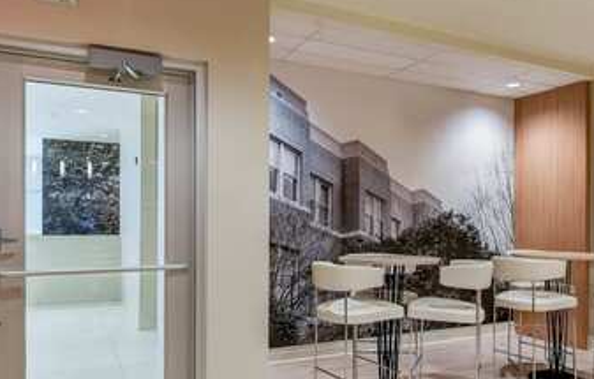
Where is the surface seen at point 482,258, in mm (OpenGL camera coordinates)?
(2177, -824, -5856)

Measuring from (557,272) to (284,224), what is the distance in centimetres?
232

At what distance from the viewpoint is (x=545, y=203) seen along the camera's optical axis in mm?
5805

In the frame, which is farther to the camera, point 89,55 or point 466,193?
point 466,193

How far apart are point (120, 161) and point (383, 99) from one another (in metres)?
3.49

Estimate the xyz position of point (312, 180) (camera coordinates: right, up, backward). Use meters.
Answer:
(0.15, 0.08, -4.92)

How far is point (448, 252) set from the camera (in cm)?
568

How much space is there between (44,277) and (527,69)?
485cm

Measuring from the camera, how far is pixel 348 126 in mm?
5176

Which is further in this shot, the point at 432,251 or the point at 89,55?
the point at 432,251

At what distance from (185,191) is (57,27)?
0.97 meters

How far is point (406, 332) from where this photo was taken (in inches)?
211

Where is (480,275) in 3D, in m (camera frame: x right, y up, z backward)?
(1.20, -0.58, -3.27)

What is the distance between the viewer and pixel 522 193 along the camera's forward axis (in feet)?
19.9

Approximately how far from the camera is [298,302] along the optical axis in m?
4.79

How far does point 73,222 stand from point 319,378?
272 centimetres

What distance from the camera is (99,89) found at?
250 centimetres

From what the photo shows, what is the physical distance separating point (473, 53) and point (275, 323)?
316cm

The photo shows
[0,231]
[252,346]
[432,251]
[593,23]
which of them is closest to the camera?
[0,231]

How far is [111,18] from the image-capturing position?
2.41 metres

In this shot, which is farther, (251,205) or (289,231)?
(289,231)

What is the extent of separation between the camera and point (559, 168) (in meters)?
5.68

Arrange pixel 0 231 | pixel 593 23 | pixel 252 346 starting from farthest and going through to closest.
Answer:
pixel 593 23 → pixel 252 346 → pixel 0 231
